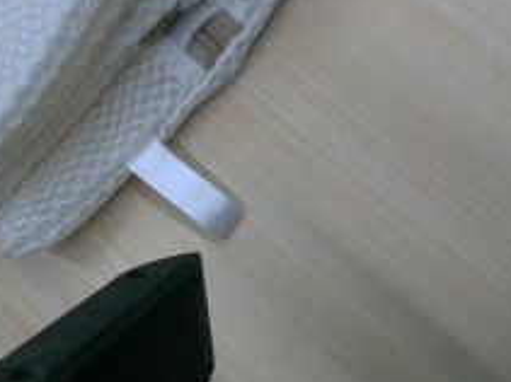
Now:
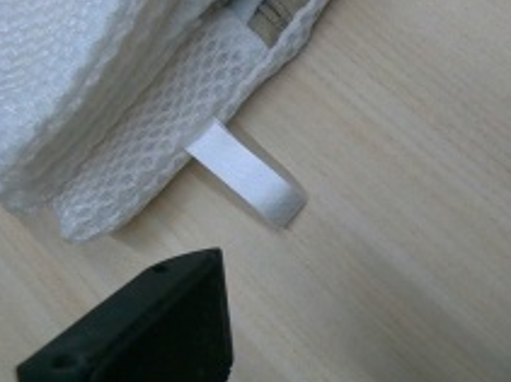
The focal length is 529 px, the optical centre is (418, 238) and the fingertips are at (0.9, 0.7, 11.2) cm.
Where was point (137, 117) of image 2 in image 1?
[77, 136]
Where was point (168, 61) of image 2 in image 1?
[108, 83]
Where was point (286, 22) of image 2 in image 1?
[223, 48]
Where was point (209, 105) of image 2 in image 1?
[149, 124]
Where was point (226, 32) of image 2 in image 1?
[164, 57]
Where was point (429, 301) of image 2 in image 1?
[361, 302]
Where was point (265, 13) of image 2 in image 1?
[201, 39]
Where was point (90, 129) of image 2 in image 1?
[30, 147]
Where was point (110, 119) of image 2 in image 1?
[50, 138]
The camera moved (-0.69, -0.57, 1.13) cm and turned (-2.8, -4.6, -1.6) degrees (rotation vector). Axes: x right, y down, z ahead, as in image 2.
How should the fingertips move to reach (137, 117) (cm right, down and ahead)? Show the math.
In image 1: (77, 136)
Lens distortion: small
Without the rotation = (77, 136) rotated by (2.8, 4.6, 1.6) degrees = (134, 106)
Disparity in y = 106 − 117 = -11 px
Pixels from centre = 106 − 238 = -132 px
Depth = (focal length × move down − pixels from centre × move ahead) ÷ disparity = (529 × (-0.57) − (-132) × 1.13) ÷ (-11) = (-301.53 − (-149.16)) ÷ (-11) = -152.37 ÷ (-11) = 13.9 cm
Right of the camera = (x − centre x) × depth ÷ focal length = (137 − 418) × 13.9 ÷ 529 = -7.4 cm
Down from the camera = (y − centre y) × depth ÷ focal length = (117 − 238) × 13.9 ÷ 529 = -3.2 cm
From the fingertips = (right, down, depth) − fingertips = (-7.4, -3.2, 13.9) − (0.9, 0.7, 11.2) = (-8.3, -3.9, 2.7) cm
Would closing now pinch that exact spot? no
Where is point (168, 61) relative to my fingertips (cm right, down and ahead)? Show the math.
In image 1: (108, 83)
Lens distortion: small
Without the rotation = (108, 83) rotated by (2.8, 4.6, 1.6) degrees = (163, 54)
Disparity in y = 54 − 61 = -7 px, too small to triangulate
Depth by eye ≈ 13.0 cm
Right of the camera = (x − centre x) × depth ÷ focal length = (168 − 418) × 13.0 ÷ 529 = -6.1 cm
Down from the camera = (y − centre y) × depth ÷ focal length = (61 − 238) × 13.0 ÷ 529 = -4.3 cm
From the fingertips = (right, down, depth) − fingertips = (-6.1, -4.3, 13.0) − (0.9, 0.7, 11.2) = (-7.0, -5.0, 1.8) cm
Would closing now pinch that exact spot? no
